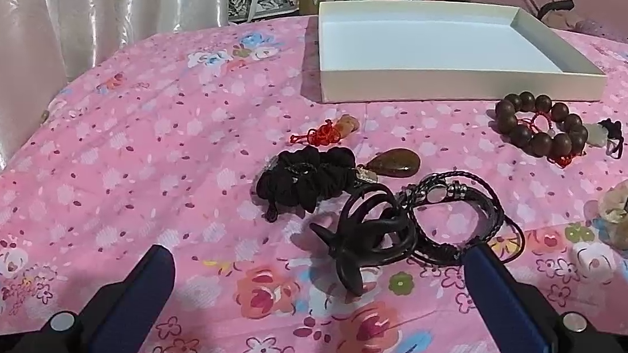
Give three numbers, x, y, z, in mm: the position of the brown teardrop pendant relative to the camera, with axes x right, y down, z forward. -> (56, 10, 250)
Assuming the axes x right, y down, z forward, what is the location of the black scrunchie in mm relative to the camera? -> (-5, 17, 224)
